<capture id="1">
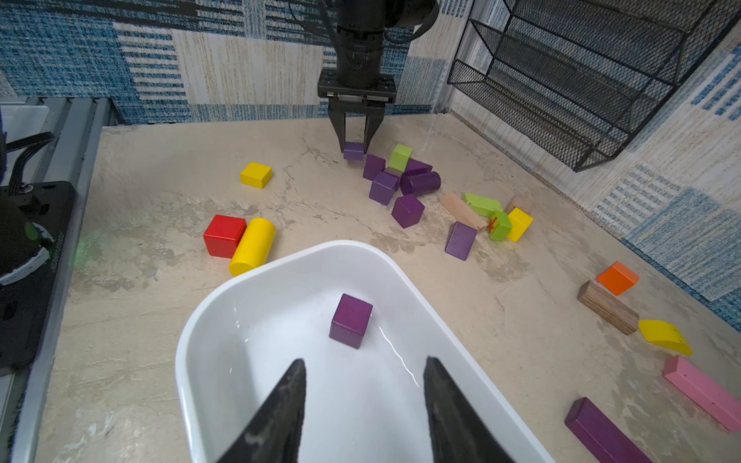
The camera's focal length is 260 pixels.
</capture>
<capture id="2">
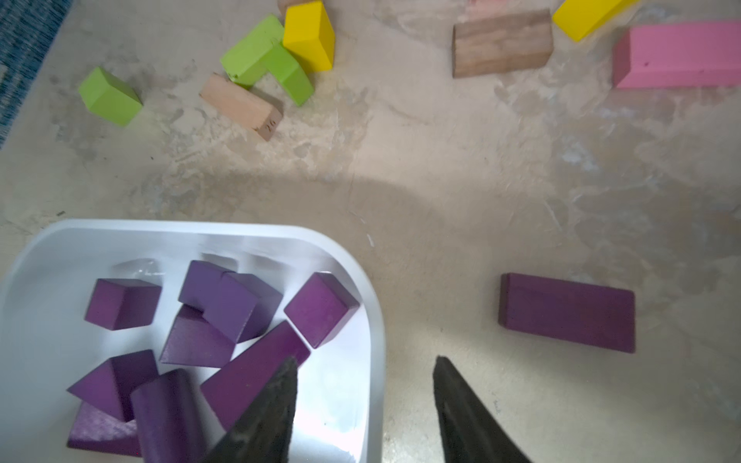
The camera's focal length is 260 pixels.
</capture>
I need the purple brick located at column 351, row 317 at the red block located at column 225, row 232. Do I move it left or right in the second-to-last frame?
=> Left.
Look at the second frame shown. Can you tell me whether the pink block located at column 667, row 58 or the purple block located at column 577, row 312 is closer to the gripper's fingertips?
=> The purple block.
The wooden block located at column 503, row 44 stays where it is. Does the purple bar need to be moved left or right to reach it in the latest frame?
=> Right.
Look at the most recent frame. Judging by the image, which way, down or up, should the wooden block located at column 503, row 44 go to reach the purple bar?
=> Down.
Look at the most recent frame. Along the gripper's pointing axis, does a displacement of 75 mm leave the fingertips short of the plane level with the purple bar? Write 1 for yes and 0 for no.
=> 0
